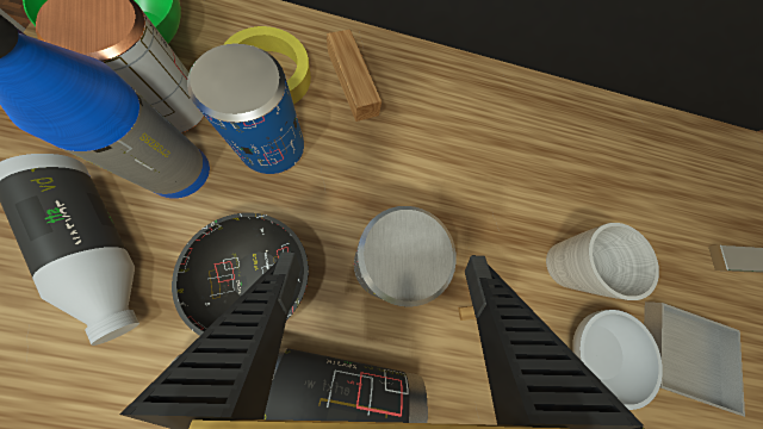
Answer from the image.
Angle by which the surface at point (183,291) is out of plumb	8 deg
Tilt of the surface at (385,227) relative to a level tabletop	0 deg
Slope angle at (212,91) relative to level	0 deg
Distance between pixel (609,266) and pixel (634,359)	10.5 centimeters
